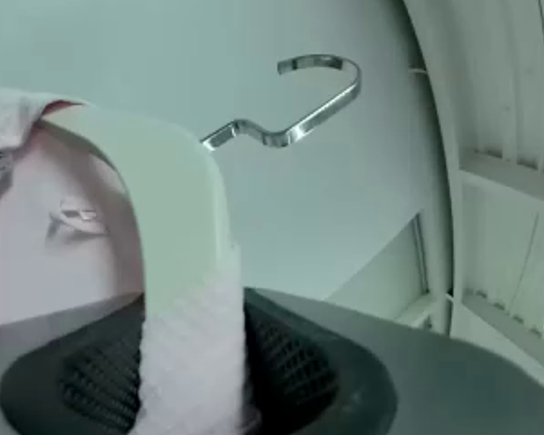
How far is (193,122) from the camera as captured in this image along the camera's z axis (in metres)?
0.941

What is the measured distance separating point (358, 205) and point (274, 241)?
0.541 meters

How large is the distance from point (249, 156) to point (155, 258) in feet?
3.450

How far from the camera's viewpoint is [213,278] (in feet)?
0.312

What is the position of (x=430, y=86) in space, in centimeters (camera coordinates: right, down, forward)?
(97.6, -71.3, 145.5)

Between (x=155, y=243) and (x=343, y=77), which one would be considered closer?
(x=155, y=243)

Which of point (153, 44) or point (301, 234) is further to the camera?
point (301, 234)

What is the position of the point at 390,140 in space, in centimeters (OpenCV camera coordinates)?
(67.4, -40.0, 148.5)

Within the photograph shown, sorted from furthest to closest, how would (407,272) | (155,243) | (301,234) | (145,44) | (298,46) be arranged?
(407,272) > (301,234) > (298,46) > (145,44) > (155,243)

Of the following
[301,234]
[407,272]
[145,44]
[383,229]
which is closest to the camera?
[145,44]

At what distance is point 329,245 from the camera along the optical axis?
5.404 ft

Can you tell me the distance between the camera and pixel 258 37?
2.924ft

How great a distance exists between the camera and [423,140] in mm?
1630

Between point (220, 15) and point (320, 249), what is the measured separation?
1.296m

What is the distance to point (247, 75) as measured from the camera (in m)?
0.947

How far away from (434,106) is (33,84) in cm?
204.8

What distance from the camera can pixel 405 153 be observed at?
1.599 metres

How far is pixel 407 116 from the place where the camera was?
4.803ft

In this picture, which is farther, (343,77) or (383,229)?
(383,229)

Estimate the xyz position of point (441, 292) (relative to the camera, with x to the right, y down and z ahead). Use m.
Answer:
(1.800, 0.844, 2.879)

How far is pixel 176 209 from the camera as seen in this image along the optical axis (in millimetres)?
102

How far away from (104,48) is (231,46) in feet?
1.517

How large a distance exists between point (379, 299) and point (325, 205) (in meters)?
1.639
